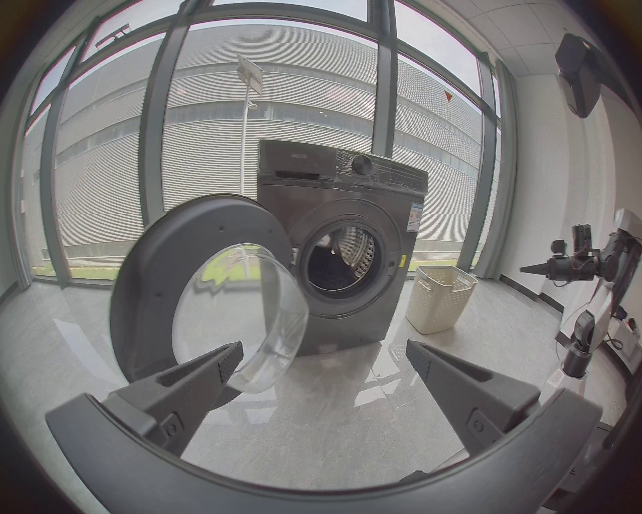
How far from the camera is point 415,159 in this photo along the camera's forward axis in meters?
1.12

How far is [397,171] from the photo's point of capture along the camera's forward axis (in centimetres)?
50.7

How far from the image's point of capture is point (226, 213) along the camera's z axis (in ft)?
0.80

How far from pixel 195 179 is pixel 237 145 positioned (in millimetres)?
339

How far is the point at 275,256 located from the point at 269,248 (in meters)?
0.04

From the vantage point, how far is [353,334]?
75.1 cm

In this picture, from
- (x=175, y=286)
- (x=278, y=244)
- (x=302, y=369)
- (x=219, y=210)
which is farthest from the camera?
(x=302, y=369)

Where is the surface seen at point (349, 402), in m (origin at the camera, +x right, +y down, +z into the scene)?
(0.114, 0.558, 0.541)

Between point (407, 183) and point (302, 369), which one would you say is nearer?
point (407, 183)

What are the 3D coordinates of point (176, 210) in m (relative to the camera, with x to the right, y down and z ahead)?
(-0.188, -0.061, 0.184)

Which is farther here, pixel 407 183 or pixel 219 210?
pixel 407 183

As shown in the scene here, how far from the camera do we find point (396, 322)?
39.34 inches

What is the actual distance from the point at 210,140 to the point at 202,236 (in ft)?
3.43

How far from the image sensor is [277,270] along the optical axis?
347 millimetres

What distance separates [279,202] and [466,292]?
3.603ft

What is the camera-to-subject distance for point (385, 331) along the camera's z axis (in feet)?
2.66

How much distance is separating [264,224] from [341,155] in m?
0.30

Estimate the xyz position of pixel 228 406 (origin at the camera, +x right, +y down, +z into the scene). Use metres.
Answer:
(-0.333, 0.549, 0.466)

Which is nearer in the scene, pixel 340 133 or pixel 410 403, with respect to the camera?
pixel 410 403

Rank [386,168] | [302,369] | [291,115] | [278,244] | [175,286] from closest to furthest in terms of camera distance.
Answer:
1. [175,286]
2. [278,244]
3. [386,168]
4. [302,369]
5. [291,115]

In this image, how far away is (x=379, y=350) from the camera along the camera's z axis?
2.608 ft

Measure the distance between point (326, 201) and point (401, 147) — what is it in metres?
1.00

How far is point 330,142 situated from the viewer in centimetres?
101.0
